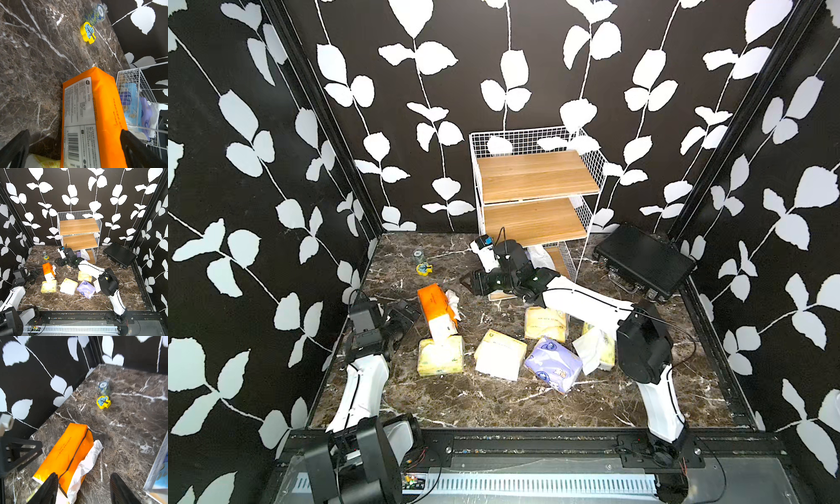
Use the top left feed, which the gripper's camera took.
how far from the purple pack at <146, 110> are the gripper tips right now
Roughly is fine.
39 cm
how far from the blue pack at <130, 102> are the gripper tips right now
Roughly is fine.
28 cm
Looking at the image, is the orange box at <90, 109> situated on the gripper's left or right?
Right
